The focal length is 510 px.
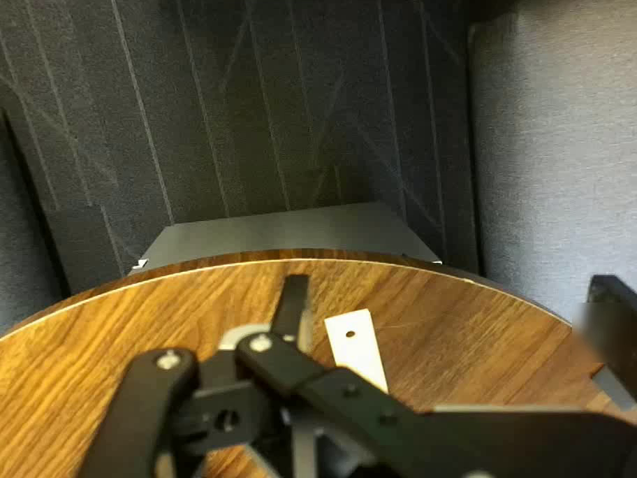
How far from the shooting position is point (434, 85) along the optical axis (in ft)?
4.564

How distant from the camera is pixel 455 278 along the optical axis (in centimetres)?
35.4

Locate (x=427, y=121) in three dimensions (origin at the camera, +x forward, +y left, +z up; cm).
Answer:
(141.9, -30.5, 33.0)

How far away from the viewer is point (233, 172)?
1.405 m

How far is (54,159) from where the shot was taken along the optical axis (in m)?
1.351

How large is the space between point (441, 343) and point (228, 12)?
3.801ft

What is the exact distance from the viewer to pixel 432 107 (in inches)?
55.42

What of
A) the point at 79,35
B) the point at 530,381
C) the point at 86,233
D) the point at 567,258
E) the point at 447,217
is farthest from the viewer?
the point at 447,217

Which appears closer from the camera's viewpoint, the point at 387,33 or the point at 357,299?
the point at 357,299

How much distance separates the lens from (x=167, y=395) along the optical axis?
9.8cm

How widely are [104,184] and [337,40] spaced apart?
0.715 m

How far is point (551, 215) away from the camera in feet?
3.836

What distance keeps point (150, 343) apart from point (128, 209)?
1.140 metres

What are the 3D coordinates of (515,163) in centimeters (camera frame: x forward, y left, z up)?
(119.6, -46.9, 18.1)

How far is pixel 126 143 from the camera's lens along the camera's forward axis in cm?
135.5

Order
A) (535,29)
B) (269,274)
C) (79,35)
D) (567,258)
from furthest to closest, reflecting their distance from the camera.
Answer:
(79,35) > (567,258) > (535,29) > (269,274)

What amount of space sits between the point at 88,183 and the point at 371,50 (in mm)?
819

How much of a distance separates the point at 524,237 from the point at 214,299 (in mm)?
1074

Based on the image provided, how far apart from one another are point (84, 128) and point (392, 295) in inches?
47.84

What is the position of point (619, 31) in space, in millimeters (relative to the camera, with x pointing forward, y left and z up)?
(970, -589, 405)

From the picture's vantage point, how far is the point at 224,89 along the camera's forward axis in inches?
52.71

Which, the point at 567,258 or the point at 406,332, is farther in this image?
the point at 567,258

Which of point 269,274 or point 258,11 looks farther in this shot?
point 258,11
